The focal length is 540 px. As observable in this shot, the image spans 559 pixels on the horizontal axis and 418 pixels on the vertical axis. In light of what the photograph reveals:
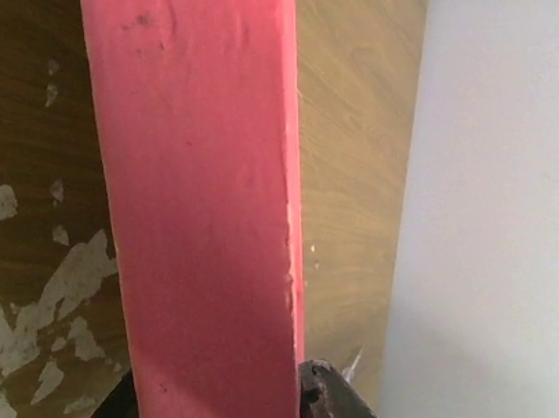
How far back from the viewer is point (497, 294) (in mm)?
792

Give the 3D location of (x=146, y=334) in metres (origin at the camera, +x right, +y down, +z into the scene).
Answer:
(-0.015, 0.015, 0.062)

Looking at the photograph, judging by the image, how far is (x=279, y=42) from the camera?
2.13 inches

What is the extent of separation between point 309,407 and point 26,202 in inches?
6.66

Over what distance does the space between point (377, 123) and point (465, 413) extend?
44.4 centimetres

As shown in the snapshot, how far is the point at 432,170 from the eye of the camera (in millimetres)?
845

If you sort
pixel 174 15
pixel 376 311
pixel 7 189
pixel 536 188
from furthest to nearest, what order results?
pixel 536 188, pixel 376 311, pixel 7 189, pixel 174 15

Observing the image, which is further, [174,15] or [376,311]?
[376,311]

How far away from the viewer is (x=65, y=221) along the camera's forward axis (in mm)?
221

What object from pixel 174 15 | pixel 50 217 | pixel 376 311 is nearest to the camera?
pixel 174 15

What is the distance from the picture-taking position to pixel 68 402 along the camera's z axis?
9.19 inches

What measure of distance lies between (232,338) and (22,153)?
0.167m

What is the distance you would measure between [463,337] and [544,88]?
0.374m

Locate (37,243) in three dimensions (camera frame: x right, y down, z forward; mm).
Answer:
(-97, 14, 209)

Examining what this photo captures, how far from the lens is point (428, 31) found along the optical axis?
87.6 cm

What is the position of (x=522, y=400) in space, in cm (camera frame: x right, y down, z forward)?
(32.8, 26.0, 76.7)

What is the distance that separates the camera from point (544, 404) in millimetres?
756

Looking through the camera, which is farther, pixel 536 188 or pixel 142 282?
pixel 536 188

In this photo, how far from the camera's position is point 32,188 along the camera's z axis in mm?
203

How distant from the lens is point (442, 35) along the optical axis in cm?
86.7

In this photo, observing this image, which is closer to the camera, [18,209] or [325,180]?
[18,209]

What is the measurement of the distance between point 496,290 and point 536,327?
2.69 inches
